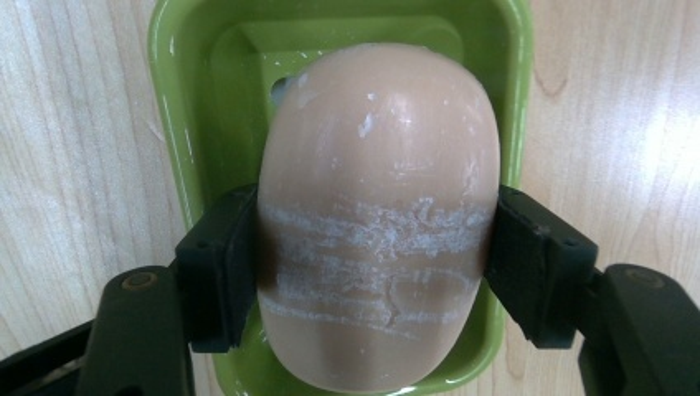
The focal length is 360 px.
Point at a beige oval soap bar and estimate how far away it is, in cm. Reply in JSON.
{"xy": [380, 175], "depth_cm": 6.6}
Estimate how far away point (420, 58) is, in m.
0.070
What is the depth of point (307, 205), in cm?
6.8
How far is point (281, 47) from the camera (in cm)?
10.7
